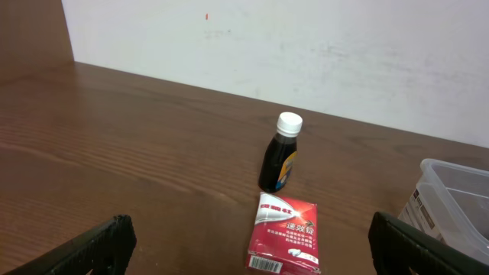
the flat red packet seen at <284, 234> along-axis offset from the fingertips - 0.113 m
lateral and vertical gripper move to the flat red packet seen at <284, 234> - 0.039 m right / 0.126 m down
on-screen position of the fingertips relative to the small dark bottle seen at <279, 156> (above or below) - below
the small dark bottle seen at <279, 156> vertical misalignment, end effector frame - 0.090 m down
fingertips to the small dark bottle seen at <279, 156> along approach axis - 0.208 m
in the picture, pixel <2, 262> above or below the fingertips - below
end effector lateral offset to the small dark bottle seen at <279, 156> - 0.042 m right
